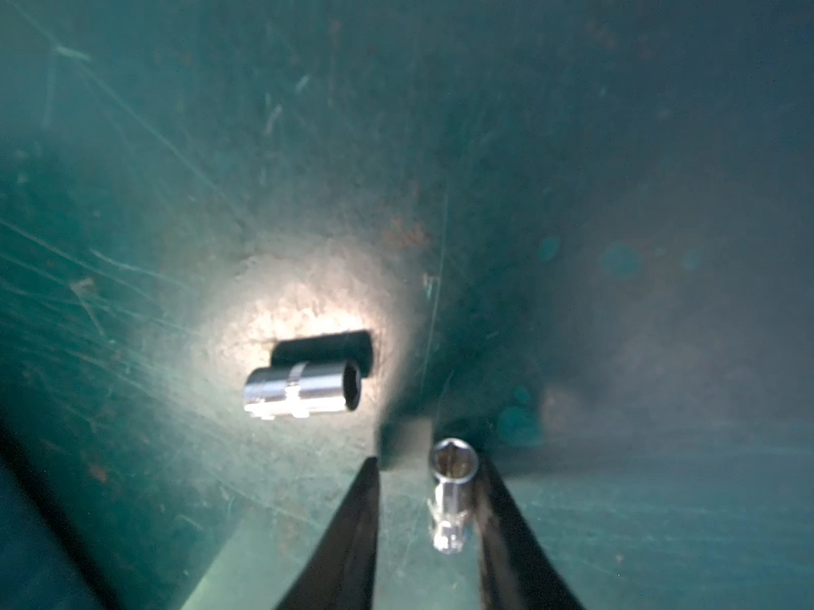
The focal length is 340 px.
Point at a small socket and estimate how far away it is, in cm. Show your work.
Location: (452, 490)
Edges: (451, 553), (456, 438)
Apparent size = √((456 − 451)² + (553 − 438)²) = 115 px
Physical size ≈ 3.0 cm
Depth = focal length × physical size ÷ apparent size = 340 × 3.0 ÷ 115 = 8.9 cm
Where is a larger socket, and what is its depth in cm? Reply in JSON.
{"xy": [302, 394], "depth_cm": 7.9}
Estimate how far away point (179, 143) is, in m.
0.072
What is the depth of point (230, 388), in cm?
9.5
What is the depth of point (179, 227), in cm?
7.9
